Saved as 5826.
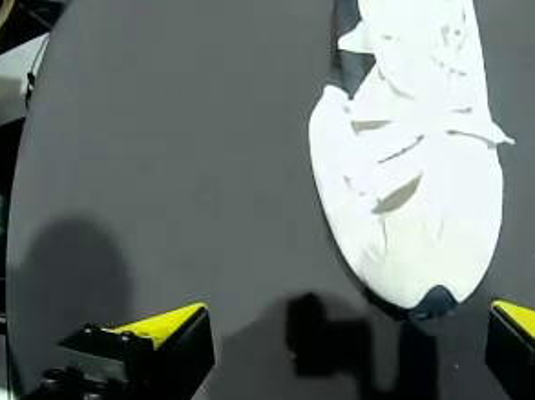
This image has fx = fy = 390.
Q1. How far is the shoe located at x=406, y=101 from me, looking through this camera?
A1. 0.164 m

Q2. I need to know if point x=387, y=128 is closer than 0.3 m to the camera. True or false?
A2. true

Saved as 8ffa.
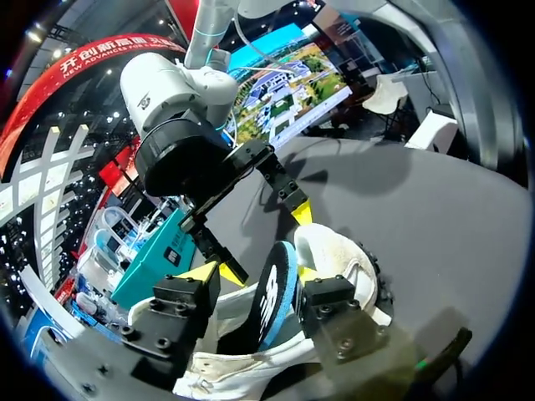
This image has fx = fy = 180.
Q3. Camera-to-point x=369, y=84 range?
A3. 2.780 m

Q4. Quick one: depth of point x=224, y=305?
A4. 0.131 m

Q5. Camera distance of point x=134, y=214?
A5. 5.164 m

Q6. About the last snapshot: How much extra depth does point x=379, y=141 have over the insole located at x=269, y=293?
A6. 0.222 m

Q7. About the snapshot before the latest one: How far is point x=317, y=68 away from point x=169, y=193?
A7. 0.140 m

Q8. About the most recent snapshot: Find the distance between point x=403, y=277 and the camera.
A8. 0.121 m

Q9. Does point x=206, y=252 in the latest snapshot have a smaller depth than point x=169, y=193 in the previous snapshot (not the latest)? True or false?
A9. true

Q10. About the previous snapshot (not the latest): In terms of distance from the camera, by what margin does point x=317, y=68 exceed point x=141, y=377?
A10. 0.199 m

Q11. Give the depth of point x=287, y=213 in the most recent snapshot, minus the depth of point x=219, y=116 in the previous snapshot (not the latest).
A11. 0.098 m

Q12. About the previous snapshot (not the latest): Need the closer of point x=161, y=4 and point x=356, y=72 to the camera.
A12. point x=356, y=72

